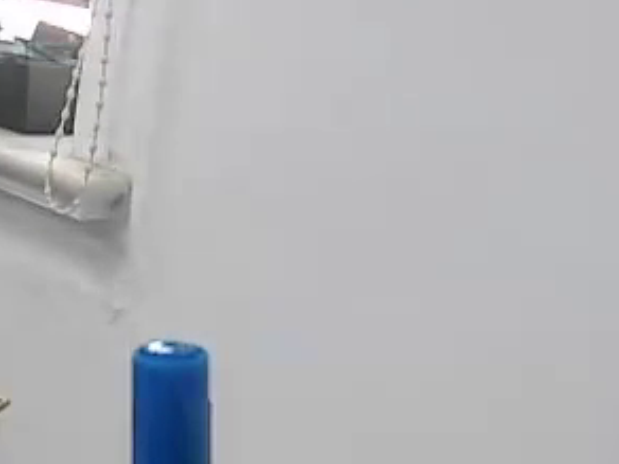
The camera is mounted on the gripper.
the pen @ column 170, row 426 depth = 12 centimetres
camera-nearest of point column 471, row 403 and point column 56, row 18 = point column 471, row 403
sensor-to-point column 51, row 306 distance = 71 centimetres
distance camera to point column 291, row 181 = 56 centimetres
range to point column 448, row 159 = 50 centimetres
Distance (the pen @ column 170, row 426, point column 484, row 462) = 39 centimetres
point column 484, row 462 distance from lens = 49 centimetres
